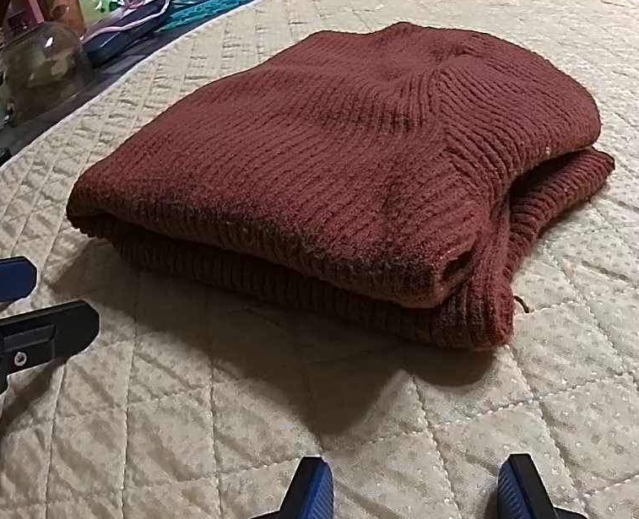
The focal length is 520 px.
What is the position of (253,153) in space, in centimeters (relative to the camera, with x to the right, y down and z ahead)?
(-2.2, -3.5, 16.9)

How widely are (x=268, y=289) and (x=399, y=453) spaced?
0.224 feet

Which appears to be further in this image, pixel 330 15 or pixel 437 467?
pixel 330 15

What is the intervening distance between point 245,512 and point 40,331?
0.311ft

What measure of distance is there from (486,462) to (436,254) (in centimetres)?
5.4

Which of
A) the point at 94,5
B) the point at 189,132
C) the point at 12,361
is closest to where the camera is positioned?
the point at 12,361

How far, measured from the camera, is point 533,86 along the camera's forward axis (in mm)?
191

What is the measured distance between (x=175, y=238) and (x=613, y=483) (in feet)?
0.52

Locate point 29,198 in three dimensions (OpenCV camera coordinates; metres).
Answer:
(-0.184, -0.044, 0.292)

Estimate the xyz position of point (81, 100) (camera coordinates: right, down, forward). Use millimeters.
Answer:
(-229, -157, 445)

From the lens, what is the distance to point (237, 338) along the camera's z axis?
0.544 feet

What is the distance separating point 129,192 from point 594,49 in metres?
0.32

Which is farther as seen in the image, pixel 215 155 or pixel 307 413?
pixel 215 155

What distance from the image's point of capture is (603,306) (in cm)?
14.5

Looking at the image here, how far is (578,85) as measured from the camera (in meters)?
0.20

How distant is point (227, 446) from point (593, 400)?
0.335 ft

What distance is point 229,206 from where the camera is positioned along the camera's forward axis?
0.15m

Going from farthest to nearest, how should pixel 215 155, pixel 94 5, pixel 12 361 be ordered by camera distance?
pixel 94 5
pixel 215 155
pixel 12 361

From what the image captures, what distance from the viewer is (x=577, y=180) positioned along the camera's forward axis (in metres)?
0.17

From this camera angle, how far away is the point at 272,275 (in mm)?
164

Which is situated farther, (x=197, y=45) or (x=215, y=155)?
(x=197, y=45)

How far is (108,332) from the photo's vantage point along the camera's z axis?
0.599 feet

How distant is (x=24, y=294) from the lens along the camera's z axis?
8.34 inches
